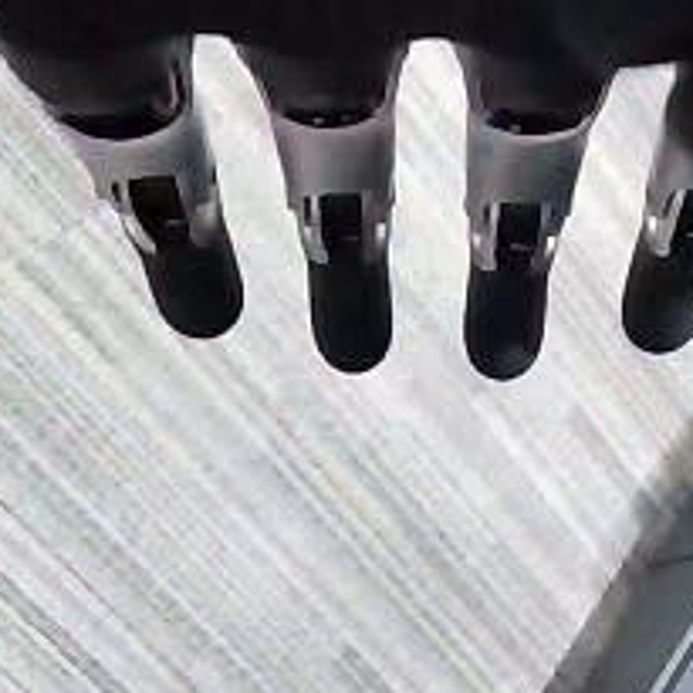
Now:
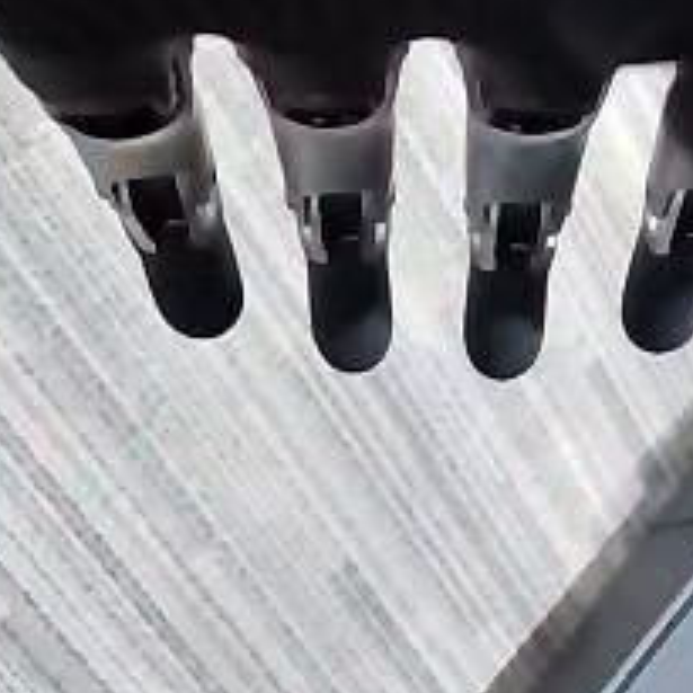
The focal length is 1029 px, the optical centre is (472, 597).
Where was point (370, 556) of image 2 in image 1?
[368, 638]
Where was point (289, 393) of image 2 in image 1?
[269, 489]
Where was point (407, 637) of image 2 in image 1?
out of view
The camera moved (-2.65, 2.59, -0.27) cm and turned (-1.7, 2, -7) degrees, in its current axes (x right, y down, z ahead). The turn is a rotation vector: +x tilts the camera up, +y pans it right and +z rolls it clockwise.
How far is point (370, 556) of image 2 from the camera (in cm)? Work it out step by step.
Match in image 1: (368, 638)
Lens distortion: small
With the camera's turn undone = (368, 638) rotated by (1.7, -2, 7) degrees = (329, 592)
Disparity in x = 329 - 370 = -41 px
Pixels from centre = 329 - 472 = -143 px
Depth = (focal length * move right - pixels from centre * move ahead) / disparity = (1029 * (-2.65) - (-143) * (-0.27)) / (-41) = (-2726.85 - 38.61) / (-41) = -2765.46 / (-41) = 67.5 cm
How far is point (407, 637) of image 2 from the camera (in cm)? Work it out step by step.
Match in image 1: out of view, so can't triangulate
Depth: about 68.5 cm
